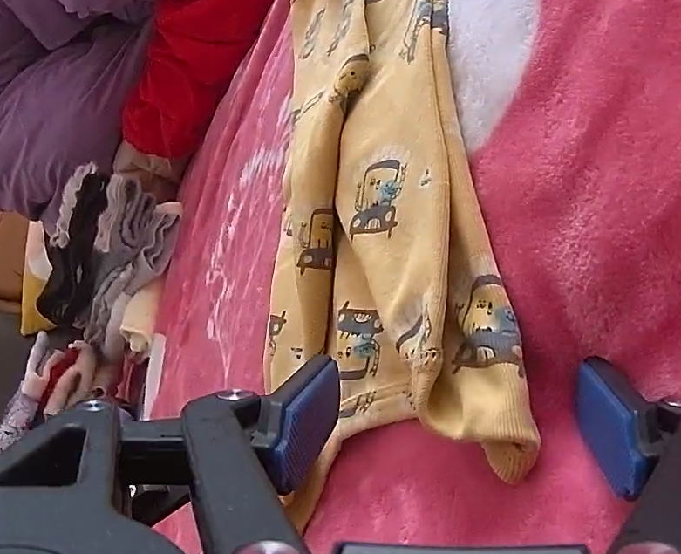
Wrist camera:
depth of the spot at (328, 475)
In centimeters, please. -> 23.6 cm.
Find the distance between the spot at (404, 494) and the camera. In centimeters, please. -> 18.5 cm.
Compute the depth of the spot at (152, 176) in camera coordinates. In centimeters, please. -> 84.3 cm.
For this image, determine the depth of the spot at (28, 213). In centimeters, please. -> 93.4 cm.
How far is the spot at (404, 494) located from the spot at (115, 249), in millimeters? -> 568 mm.
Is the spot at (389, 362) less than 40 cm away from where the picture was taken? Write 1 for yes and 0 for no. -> 1
